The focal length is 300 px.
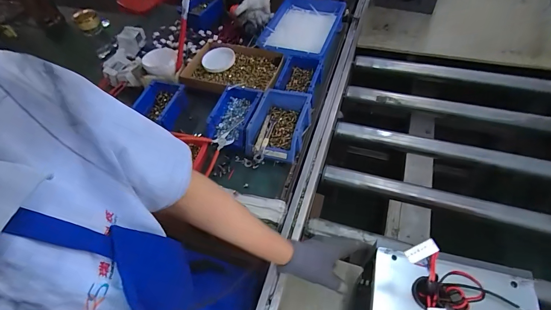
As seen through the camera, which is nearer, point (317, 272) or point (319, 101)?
point (317, 272)

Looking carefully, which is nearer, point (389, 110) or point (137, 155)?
point (137, 155)

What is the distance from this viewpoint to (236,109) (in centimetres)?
79.2

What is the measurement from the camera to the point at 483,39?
107.9 centimetres

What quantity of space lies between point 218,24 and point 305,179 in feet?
2.26

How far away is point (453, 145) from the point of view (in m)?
0.76

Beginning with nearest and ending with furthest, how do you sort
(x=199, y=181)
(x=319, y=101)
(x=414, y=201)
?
1. (x=199, y=181)
2. (x=414, y=201)
3. (x=319, y=101)

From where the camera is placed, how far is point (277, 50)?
2.827 ft

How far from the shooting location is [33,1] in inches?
50.06

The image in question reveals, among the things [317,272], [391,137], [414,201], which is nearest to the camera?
[317,272]

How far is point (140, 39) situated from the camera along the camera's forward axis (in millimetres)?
1087

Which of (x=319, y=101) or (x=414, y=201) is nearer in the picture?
(x=414, y=201)

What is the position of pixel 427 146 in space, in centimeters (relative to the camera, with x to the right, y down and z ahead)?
(39.4, -2.3, 77.0)

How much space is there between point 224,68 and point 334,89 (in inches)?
13.16

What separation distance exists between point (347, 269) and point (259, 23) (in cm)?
81.2

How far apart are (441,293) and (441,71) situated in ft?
2.48

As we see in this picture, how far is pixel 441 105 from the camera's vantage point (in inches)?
33.29

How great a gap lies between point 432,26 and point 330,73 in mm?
396

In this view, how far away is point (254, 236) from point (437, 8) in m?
1.03

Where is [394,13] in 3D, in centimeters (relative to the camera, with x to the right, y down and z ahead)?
(42.3, -50.3, 105.2)

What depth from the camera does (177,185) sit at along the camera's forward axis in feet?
1.21

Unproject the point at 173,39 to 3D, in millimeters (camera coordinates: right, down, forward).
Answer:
(-356, -404, 1034)

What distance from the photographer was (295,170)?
717 millimetres
